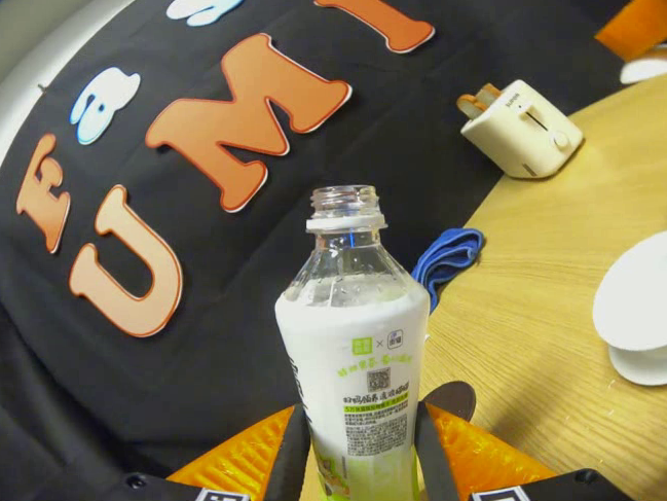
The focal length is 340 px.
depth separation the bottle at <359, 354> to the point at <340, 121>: 487 millimeters
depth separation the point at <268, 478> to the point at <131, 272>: 514 millimeters
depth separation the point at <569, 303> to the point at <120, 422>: 339 millimeters
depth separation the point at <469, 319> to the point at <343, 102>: 204 millimeters
